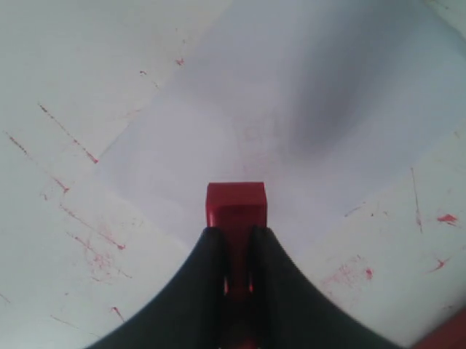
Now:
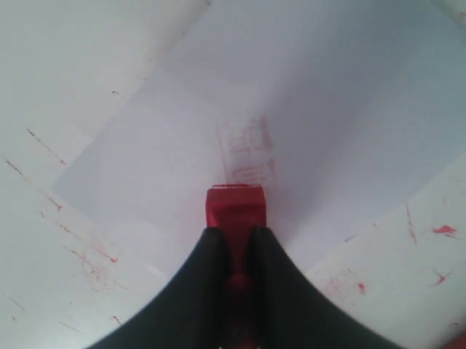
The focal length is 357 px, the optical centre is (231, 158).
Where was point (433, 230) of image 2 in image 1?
[437, 218]
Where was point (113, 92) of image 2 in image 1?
[140, 72]
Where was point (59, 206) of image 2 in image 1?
[66, 188]
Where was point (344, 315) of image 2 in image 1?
on the gripper
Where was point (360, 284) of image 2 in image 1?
[367, 270]
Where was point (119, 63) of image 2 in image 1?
[151, 43]
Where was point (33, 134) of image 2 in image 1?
[46, 110]
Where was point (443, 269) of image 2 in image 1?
[443, 255]
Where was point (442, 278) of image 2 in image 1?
[441, 263]
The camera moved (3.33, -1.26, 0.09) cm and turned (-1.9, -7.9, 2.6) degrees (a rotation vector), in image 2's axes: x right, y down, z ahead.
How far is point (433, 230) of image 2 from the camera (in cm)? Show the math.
Same point in image 1: (437, 218)
Lens distortion: small
Corrected for the turn = (437, 218) rotated by (1.9, 7.9, -2.6) degrees = (510, 200)
Shift in x = 510 - 433 = 77 px
Pixels from centre = 510 - 231 = 279 px
Depth = (focal length * move right - pixels from centre * move ahead) / shift = (357 * 3.33 - 279 * 0.09) / 77 = (1188.81 - 25.11) / 77 = 1163.7 / 77 = 15.1 cm
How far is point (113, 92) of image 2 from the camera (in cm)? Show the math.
Same point in image 1: (140, 72)
Lens distortion: small
Corrected for the turn = (140, 72) rotated by (1.9, 7.9, -2.6) degrees = (186, 65)
Shift in x = 186 - 113 = 73 px
Pixels from centre = 186 - 231 = -45 px
Depth = (focal length * move right - pixels from centre * move ahead) / shift = (357 * 3.33 - (-45) * 0.09) / 73 = (1188.81 - (-4.05)) / 73 = 1192.86 / 73 = 16.3 cm
